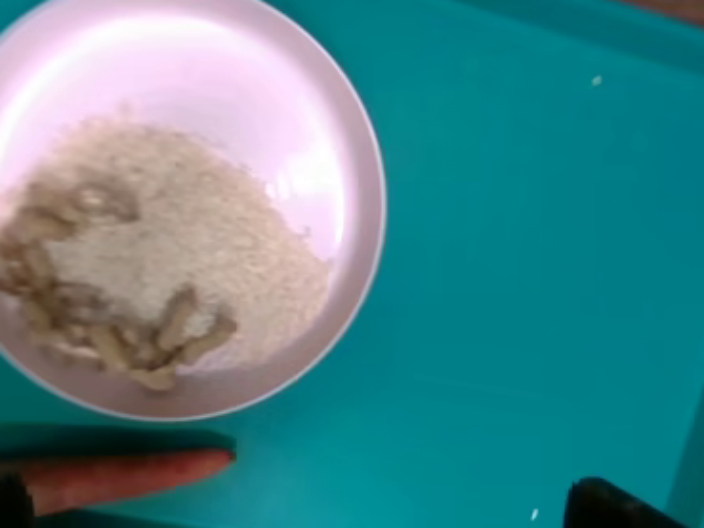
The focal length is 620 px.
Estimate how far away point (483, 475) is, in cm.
31.6
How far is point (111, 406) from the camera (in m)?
0.27
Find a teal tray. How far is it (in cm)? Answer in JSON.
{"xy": [605, 138], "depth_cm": 29.9}
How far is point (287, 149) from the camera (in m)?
0.28
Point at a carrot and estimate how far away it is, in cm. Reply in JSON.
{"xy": [71, 483], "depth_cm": 26.8}
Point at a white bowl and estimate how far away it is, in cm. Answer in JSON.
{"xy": [165, 48], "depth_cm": 26.5}
